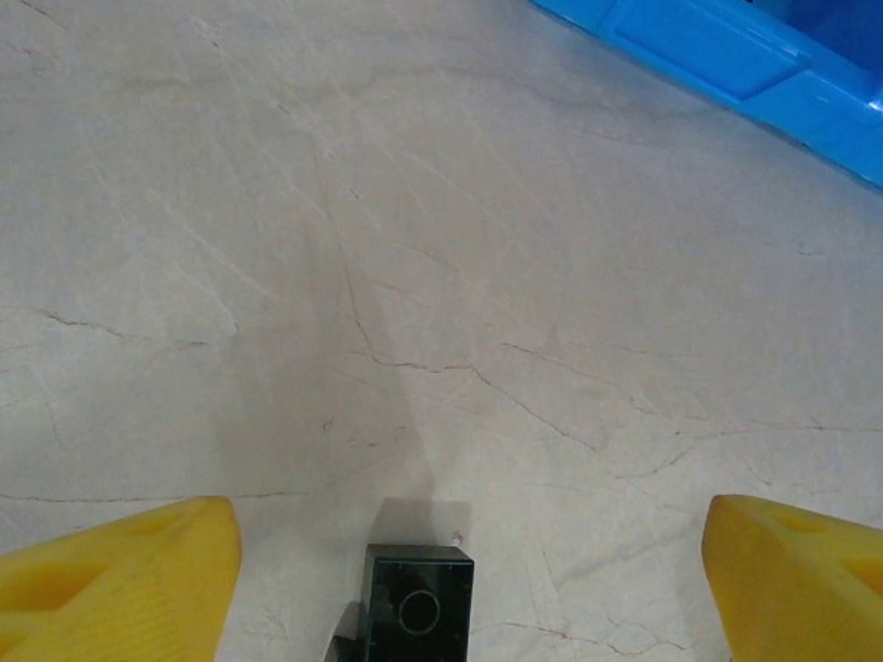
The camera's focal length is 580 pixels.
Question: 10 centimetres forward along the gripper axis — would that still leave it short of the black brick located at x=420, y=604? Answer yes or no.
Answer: no

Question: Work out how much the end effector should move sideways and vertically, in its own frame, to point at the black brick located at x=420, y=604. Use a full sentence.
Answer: The in-plane displacement from the gripper axis to the black brick located at x=420, y=604 amounts to 1.5 centimetres to the left and 8.7 centimetres down.

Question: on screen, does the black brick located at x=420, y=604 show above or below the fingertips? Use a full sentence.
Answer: In the picture, the black brick located at x=420, y=604 is below the fingertips.

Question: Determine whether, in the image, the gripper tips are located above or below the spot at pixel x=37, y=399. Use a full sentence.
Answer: In the image, the gripper tips are below the spot at pixel x=37, y=399.

